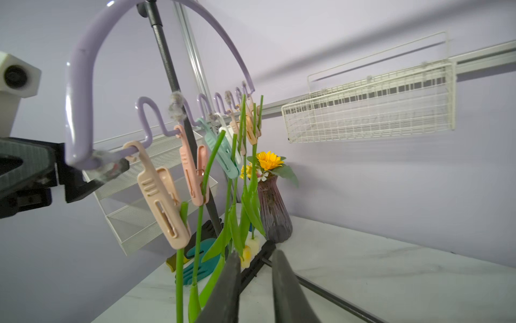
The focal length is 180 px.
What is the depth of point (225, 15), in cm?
61.9
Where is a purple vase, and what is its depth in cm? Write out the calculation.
Pixel: (275, 217)
Endpoints: (265, 180), (281, 241)
Size in the image = sqrt((281 - 265)^2 + (241 - 180)^2) = 63 px
True size: about 19.7 cm
Distance from the camera = focal length * true size / size in the image = 180 * 19.7 / 63 = 56.3 cm
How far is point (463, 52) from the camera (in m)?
0.32
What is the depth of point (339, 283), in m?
0.42
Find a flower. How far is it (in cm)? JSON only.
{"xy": [269, 160], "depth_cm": 48.9}
